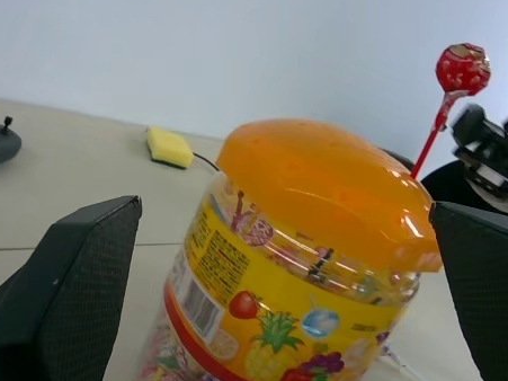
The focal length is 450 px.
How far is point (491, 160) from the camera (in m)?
0.334
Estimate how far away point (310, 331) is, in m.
0.175
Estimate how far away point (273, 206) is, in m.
0.168
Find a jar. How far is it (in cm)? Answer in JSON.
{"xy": [288, 309], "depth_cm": 17.3}
